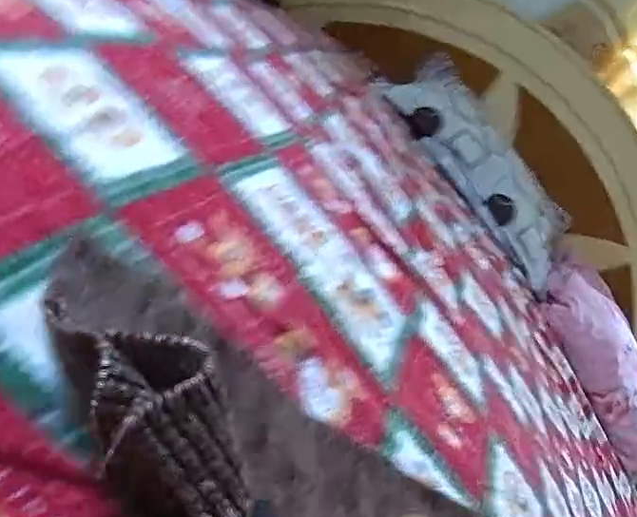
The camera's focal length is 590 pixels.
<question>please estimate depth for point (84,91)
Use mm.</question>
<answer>Close to 229 millimeters.</answer>
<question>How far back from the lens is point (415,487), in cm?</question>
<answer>Roughly 23.3 centimeters from the viewpoint.</answer>
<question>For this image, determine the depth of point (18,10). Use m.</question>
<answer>Its depth is about 0.233 meters.</answer>
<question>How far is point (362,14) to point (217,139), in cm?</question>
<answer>Looks like 145.8 centimeters.</answer>
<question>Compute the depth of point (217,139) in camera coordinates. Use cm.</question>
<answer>The depth is 31.5 centimeters.</answer>
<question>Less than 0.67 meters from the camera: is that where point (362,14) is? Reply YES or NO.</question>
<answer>NO</answer>
